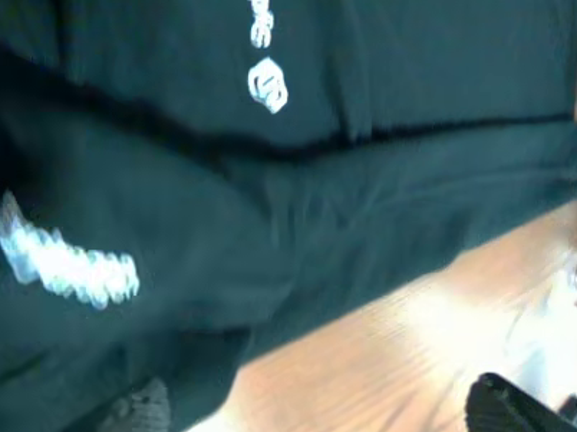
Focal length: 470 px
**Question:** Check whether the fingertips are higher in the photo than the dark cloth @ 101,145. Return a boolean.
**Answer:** false

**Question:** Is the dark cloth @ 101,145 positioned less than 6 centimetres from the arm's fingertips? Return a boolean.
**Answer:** false

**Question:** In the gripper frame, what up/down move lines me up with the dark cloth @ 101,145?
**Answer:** 3.3 centimetres up

